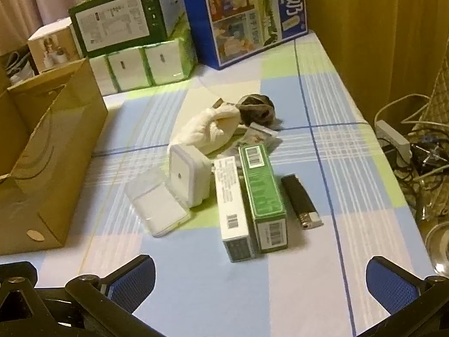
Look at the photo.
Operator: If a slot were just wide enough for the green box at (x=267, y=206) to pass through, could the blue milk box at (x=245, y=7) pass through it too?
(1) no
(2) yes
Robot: (1)
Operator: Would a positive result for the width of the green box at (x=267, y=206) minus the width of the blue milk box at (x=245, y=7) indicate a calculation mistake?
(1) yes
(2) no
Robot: (1)
